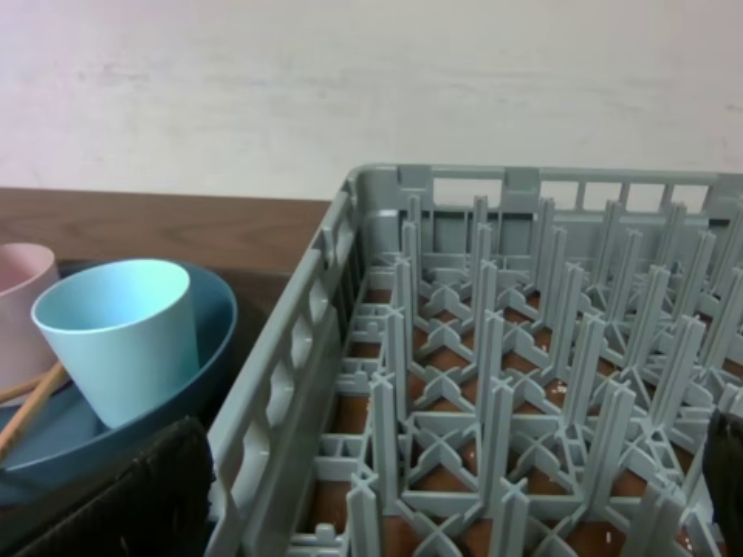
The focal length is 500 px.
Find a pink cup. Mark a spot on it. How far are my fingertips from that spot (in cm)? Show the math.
Where the fingertips would meet: pixel (444, 460), depth: about 9.5 cm
Pink cup: pixel (5, 273), depth: about 30.9 cm
Ahead = object depth - fingertip depth = 30.9 - 9.5 = 21.4 cm
Right of the fingertips: about -27.3 cm
Down from the fingertips: about -3.7 cm
Total distance = sqrt(ahead^2 + right^2 + down^2) = sqrt(21.4^2 + (-27.3)^2 + (-3.7)^2) = 34.9 cm
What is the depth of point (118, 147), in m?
0.597
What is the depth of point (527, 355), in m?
0.359
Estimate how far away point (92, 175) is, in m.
0.618
